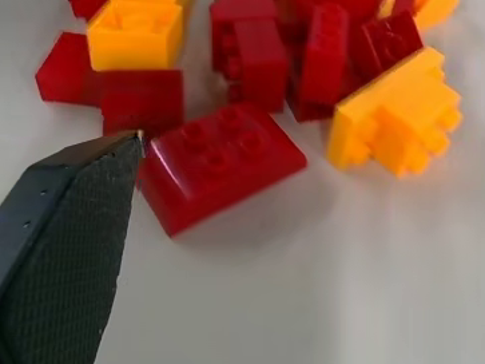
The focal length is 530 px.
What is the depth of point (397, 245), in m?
0.196
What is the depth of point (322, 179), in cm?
21.3
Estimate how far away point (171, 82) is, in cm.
20.5
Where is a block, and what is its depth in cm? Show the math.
Position in the image: (207, 165)
Endpoints: (144, 197), (279, 128)
Apparent size = sqrt((279 - 144)^2 + (197 - 128)^2) = 152 px
Actual size ≈ 5.6 cm
Distance from the camera = focal length * actual size / apparent size = 530 * 5.6 / 152 = 19.5 cm
